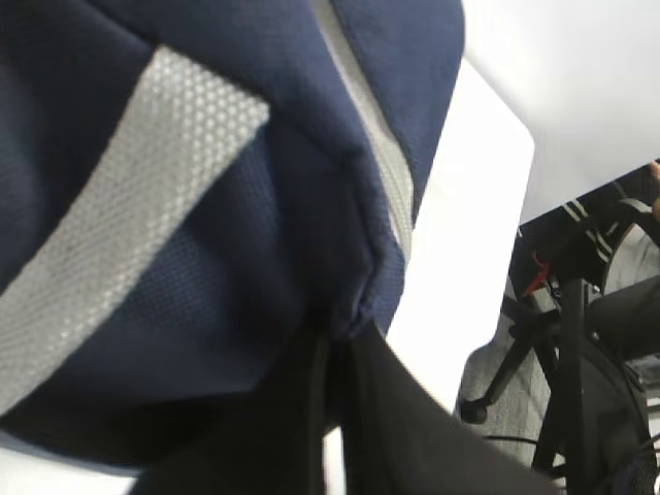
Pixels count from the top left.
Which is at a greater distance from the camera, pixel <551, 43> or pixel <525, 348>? pixel <525, 348>
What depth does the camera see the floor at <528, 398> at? approx. 1513 millimetres
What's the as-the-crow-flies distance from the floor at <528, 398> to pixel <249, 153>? approx. 1614 millimetres
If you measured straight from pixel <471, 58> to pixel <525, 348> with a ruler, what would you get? approx. 1031 millimetres
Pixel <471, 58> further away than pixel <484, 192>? yes
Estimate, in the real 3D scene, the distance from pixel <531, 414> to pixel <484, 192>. approx. 1172 millimetres
